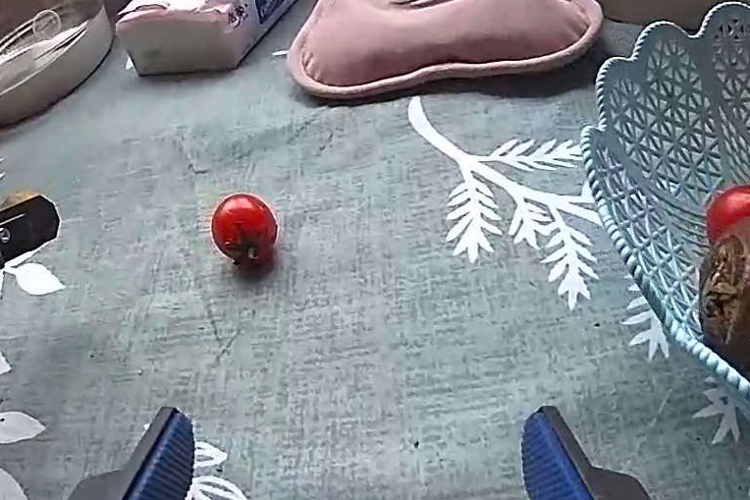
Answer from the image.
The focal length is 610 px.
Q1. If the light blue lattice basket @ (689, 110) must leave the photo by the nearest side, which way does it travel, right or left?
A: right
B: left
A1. A

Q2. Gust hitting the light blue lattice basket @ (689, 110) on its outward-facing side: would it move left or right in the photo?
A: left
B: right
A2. A

